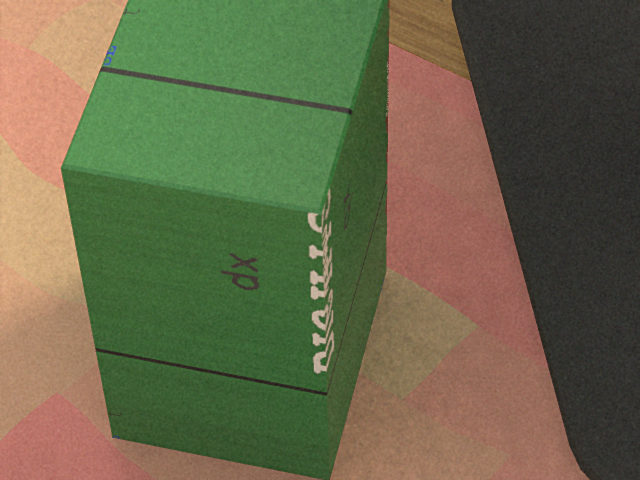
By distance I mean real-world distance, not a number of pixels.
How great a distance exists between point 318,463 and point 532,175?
0.389 feet

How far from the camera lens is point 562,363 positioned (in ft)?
1.912

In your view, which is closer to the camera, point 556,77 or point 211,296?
point 211,296

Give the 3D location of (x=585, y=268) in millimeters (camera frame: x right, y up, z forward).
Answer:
(78, -8, 602)

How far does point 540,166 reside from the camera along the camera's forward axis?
0.625 m

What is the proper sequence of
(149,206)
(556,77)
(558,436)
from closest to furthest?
1. (149,206)
2. (558,436)
3. (556,77)

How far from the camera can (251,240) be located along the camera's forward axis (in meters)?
0.489

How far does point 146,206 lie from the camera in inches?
19.23

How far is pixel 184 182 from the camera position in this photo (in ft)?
1.575

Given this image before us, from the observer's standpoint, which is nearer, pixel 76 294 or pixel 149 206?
pixel 149 206

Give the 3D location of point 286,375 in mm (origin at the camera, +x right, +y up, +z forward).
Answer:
(-9, -35, 534)

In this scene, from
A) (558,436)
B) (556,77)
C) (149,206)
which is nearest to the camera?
(149,206)

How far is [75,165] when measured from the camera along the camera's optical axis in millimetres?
484

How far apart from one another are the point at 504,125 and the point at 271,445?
136 millimetres

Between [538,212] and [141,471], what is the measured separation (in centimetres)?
14.2

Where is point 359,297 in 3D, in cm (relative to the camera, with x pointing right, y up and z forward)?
(1.1, -1.6, 56.5)

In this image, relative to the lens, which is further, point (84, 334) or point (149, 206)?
point (84, 334)

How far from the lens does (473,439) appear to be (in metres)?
0.581

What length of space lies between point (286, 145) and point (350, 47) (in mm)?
34

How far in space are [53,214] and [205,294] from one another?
13.2 cm

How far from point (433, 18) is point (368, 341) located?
0.424ft

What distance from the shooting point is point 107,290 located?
0.522 meters

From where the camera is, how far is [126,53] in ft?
1.655
